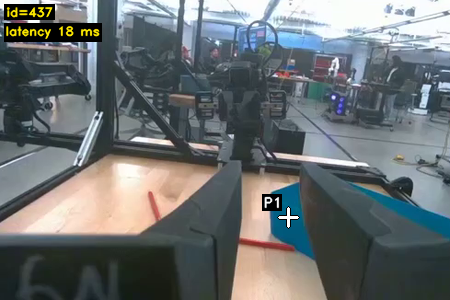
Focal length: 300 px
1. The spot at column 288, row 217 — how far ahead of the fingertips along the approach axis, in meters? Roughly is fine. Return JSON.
{"result_m": 0.28}
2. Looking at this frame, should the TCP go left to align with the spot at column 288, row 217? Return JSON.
{"result": false}
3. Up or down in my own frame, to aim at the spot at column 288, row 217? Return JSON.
{"result": "down"}
